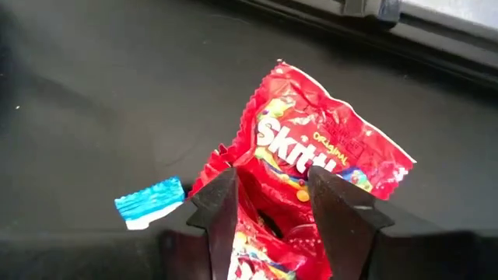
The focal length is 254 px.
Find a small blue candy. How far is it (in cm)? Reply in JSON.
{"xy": [149, 198], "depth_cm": 12.0}
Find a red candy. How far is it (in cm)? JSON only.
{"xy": [327, 123], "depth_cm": 11.5}
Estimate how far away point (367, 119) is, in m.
0.131
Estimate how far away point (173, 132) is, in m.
0.138
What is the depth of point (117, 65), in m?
0.151
